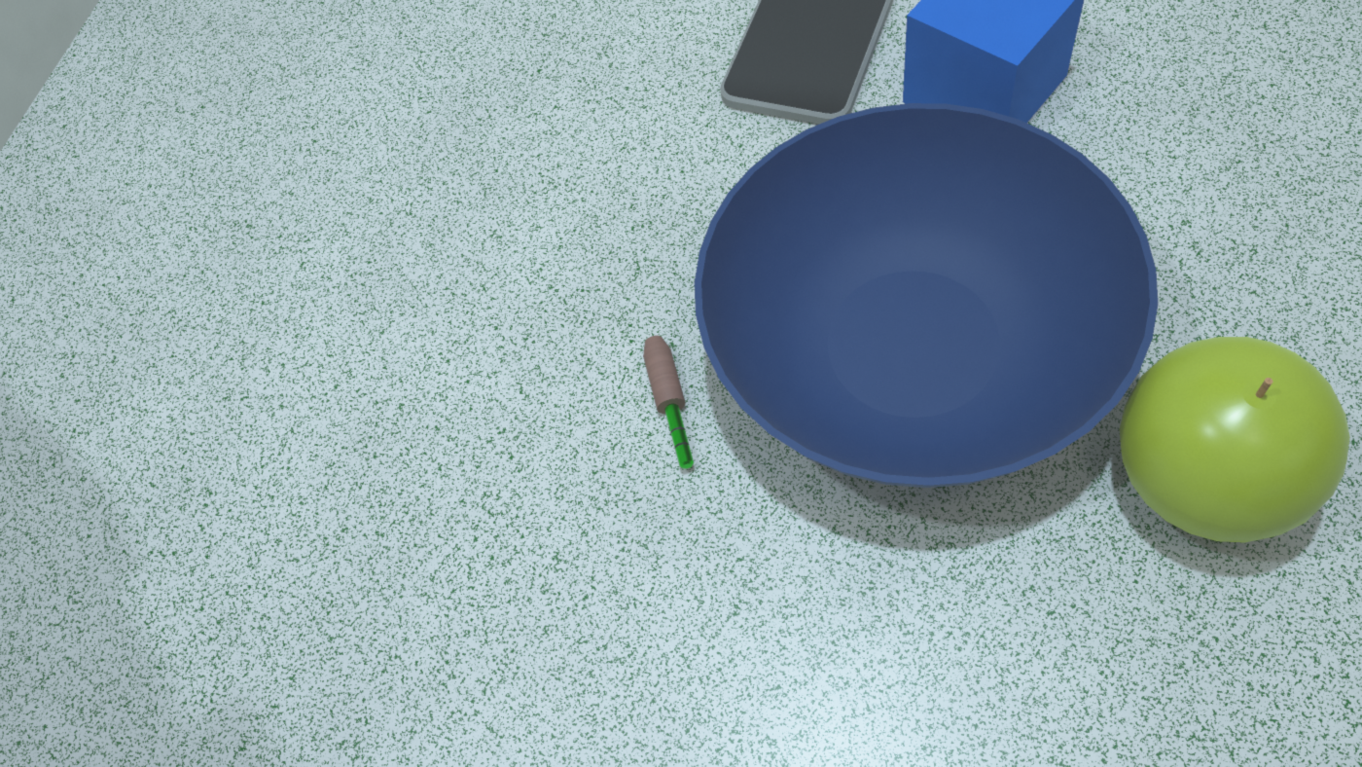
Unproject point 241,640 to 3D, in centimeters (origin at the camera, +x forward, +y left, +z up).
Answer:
(47.1, 18.5, -10.9)

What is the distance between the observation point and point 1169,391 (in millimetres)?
400

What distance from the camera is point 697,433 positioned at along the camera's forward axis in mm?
487

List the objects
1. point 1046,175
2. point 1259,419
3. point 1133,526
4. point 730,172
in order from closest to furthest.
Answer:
point 1259,419
point 1133,526
point 1046,175
point 730,172

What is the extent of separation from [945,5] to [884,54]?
6.9 centimetres

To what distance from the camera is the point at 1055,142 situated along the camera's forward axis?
0.47 m

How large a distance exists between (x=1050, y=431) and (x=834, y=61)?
0.23 meters

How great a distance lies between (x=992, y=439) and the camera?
452mm

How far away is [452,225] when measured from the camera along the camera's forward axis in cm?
56.1

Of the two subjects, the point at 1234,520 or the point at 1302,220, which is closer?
the point at 1234,520

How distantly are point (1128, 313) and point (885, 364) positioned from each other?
0.329 feet

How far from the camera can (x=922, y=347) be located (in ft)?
1.60

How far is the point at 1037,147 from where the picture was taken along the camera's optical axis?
18.59 inches

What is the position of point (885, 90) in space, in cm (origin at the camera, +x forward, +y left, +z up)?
(56.4, -10.4, 14.8)

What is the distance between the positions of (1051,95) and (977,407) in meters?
0.18

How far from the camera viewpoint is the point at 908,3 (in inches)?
23.21

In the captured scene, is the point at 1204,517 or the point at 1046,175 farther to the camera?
the point at 1046,175
